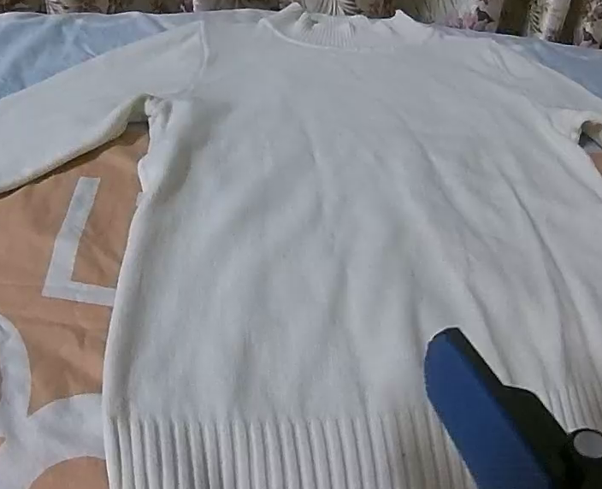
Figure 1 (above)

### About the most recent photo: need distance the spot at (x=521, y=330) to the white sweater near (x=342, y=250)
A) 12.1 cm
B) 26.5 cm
A

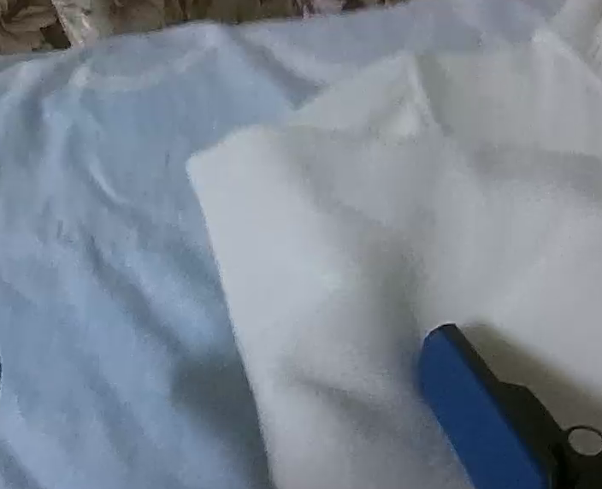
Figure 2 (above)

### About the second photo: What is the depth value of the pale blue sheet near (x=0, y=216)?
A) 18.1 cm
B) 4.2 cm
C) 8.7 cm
A

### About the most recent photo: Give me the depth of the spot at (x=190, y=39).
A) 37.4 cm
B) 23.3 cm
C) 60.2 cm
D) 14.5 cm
B

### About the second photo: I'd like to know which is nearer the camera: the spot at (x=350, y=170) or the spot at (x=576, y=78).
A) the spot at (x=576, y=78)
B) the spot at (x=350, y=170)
B

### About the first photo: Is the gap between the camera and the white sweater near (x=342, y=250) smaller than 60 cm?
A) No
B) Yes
B

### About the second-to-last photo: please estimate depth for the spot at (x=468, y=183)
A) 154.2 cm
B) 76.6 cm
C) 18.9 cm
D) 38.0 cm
D

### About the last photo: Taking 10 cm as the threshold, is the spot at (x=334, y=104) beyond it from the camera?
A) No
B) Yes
B

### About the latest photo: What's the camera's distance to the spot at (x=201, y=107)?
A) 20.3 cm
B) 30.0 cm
A

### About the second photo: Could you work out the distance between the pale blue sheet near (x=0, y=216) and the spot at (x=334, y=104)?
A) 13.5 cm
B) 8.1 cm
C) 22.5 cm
A

